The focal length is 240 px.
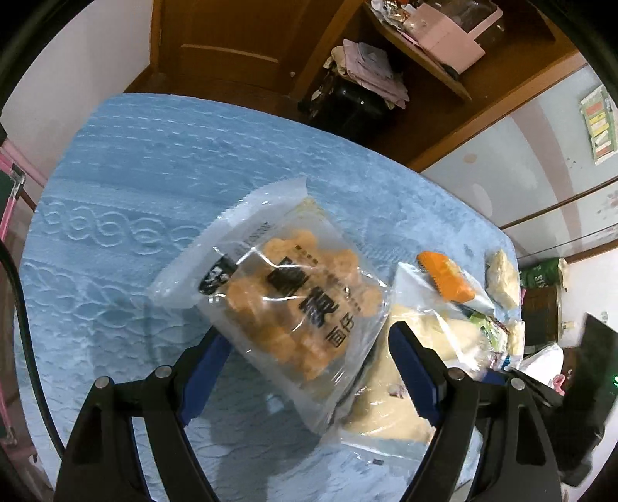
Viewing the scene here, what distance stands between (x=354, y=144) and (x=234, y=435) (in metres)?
0.228

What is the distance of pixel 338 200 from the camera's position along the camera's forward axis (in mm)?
160

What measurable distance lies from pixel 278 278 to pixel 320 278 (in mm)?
19

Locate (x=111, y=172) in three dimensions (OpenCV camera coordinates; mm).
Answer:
(-122, -56, 103)

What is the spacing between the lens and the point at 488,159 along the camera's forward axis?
565 mm

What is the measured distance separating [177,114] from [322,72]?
1107 millimetres

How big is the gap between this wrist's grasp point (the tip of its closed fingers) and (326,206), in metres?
0.077

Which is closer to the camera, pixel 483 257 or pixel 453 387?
pixel 453 387

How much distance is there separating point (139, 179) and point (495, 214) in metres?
1.277

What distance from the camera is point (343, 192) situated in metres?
0.164

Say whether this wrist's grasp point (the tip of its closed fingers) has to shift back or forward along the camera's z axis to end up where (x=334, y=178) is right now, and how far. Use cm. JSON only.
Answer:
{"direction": "forward", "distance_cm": 3.3}

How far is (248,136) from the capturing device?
0.145 metres

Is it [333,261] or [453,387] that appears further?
[333,261]

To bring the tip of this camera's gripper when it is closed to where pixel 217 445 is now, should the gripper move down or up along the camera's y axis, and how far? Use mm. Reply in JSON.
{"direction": "down", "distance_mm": 66}

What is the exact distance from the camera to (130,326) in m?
0.094

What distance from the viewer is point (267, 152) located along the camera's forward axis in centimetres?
14.8

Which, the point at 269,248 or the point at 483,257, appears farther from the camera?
the point at 483,257

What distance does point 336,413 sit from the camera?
12.4 cm

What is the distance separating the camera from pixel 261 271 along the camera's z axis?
0.325 ft

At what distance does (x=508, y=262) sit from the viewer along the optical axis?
0.260 m

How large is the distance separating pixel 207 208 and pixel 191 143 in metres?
0.051

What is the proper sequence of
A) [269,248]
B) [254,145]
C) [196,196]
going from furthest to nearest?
[254,145], [196,196], [269,248]

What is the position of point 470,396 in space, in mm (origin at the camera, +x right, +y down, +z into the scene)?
(53, 44, 54)

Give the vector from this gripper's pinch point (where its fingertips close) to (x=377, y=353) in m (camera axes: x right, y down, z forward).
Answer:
(0.046, 0.025, 0.011)

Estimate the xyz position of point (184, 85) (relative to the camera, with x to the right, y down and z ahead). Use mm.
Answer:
(-630, -904, 842)

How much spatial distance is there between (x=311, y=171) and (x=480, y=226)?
0.800ft

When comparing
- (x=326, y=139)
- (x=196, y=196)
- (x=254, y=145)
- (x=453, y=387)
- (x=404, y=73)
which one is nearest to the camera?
(x=453, y=387)
